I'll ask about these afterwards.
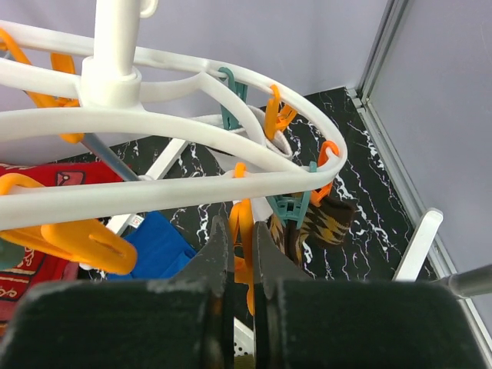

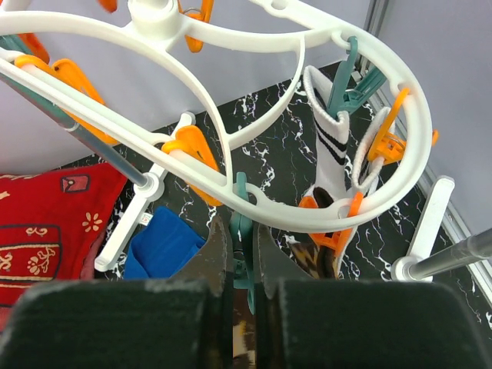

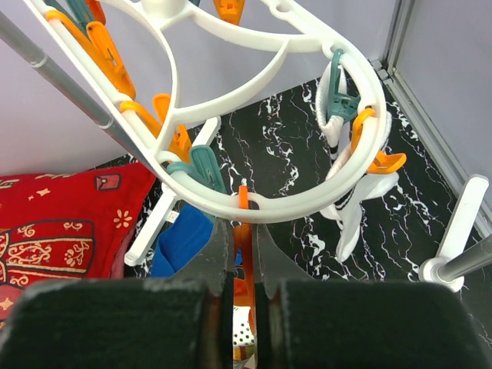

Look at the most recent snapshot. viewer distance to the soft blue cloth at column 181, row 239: 61.2 centimetres
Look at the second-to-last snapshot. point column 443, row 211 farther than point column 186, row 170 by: 38.8 centimetres
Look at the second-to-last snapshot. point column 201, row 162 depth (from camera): 13.3 centimetres
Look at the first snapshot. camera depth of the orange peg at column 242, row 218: 12.6 centimetres
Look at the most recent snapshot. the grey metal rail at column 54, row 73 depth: 34.3 centimetres
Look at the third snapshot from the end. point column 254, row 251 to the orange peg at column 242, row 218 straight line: 2.5 centimetres
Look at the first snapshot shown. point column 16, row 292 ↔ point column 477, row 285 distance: 32.2 centimetres
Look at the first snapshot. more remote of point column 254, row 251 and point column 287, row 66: point column 287, row 66
